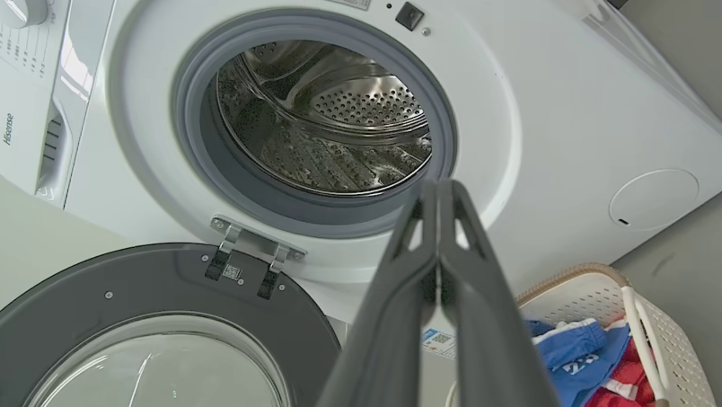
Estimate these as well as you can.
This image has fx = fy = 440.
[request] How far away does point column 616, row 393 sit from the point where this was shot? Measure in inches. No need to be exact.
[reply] 18
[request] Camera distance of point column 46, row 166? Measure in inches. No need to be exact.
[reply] 25
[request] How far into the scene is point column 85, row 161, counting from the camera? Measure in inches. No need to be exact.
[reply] 24
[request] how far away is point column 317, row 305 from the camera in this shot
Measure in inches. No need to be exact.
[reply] 27
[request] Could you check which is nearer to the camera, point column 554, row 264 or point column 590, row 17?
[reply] point column 590, row 17
